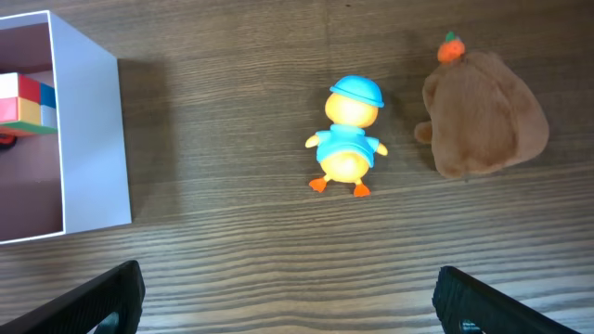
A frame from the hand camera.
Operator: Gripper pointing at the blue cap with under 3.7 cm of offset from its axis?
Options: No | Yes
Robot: No
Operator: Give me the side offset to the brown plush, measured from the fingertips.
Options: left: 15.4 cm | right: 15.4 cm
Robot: right: 15.4 cm
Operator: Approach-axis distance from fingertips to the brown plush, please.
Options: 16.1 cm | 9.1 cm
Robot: 16.1 cm
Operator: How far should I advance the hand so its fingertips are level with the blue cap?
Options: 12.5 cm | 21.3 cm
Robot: 21.3 cm
